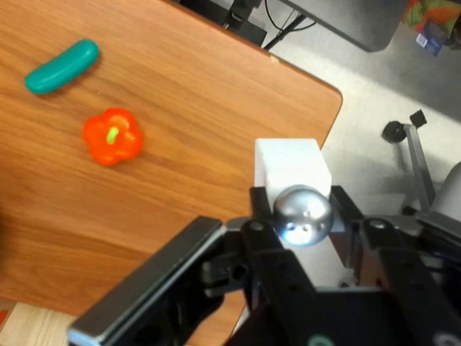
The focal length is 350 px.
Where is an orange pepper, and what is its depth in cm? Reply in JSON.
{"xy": [110, 133], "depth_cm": 31.4}
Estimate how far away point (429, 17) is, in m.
1.12
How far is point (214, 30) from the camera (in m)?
0.35
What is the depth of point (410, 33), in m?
1.16
